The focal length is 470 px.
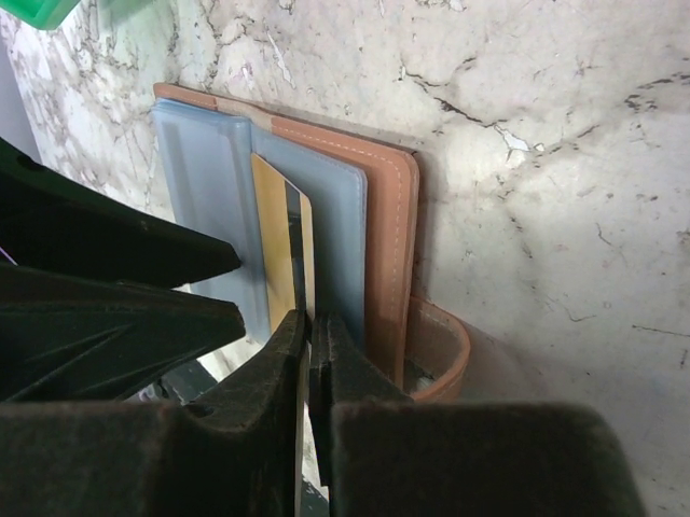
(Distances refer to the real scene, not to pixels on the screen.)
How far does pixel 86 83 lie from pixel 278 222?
24.8cm

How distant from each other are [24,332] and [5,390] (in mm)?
22

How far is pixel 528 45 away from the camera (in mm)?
85

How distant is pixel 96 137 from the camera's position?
1.115 ft

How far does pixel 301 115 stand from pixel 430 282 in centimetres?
6.5

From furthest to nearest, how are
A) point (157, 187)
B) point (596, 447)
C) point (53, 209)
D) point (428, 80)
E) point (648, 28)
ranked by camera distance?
point (157, 187), point (53, 209), point (428, 80), point (648, 28), point (596, 447)

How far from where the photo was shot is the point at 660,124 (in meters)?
0.074

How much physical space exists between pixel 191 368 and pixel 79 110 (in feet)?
0.716

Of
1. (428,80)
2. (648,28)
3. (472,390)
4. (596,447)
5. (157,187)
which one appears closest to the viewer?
(596,447)

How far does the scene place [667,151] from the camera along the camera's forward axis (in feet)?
0.243

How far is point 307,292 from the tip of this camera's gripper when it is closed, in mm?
9

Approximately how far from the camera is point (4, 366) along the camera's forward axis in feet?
0.455

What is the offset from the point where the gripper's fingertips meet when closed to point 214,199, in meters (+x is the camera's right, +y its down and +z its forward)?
(-0.044, -0.043, 0.040)

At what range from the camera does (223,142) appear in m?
0.168

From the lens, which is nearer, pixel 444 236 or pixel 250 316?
pixel 444 236

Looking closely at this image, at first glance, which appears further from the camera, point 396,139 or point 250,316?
point 250,316

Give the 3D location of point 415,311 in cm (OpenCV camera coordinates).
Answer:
(2.0, 1.5, 13.1)

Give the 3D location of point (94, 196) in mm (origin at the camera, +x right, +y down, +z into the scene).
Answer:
(-90, -22, 164)

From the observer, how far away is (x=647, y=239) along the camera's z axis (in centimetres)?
8.0

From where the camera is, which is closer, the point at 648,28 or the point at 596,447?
the point at 596,447

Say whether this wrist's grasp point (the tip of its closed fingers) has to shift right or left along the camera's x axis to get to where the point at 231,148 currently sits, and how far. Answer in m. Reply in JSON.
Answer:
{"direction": "left", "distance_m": 0.031}

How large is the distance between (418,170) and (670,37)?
0.054 m

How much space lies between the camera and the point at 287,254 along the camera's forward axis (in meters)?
0.159

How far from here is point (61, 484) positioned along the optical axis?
3.0 cm

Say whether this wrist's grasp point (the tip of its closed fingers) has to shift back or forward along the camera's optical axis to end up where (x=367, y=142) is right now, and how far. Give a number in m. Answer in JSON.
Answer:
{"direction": "back", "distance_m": 0.029}

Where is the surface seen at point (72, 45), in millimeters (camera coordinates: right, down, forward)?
(-186, -145, 312)

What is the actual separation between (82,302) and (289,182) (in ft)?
0.228
